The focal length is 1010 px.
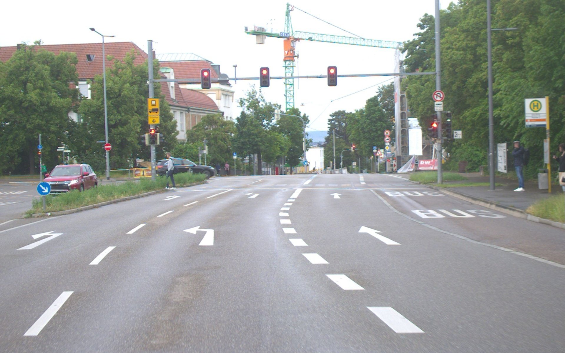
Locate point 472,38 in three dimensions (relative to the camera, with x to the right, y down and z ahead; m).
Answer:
(10.34, -7.18, 54.35)

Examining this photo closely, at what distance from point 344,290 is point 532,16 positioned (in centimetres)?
3808

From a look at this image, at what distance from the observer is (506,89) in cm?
4891

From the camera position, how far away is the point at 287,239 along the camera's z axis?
61.7 ft

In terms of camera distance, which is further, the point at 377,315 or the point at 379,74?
the point at 379,74

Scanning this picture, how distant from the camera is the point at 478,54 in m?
53.6

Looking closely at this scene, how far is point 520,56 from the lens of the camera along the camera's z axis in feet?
156

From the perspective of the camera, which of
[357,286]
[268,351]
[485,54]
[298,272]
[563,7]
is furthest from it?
[485,54]

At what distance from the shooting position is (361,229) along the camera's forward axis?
21774mm

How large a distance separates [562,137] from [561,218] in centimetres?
1920

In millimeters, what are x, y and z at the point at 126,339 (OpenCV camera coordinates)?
(-1308, 1410, 8583)

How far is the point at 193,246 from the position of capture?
56.7ft

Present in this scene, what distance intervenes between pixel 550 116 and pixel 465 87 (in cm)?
1917

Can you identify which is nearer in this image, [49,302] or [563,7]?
[49,302]

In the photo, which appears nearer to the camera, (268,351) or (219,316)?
(268,351)

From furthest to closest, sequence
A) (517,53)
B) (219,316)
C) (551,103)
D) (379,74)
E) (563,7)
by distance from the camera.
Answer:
(379,74) > (517,53) > (563,7) > (551,103) > (219,316)

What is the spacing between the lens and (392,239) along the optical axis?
18.9m

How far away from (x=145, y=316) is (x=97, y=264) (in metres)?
4.75

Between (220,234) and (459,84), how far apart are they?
37.1 m

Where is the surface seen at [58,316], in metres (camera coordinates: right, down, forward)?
(-2.14, 1.37, 9.71)

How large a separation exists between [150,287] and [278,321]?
297 cm

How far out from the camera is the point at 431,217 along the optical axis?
26142 mm

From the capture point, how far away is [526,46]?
50616 millimetres
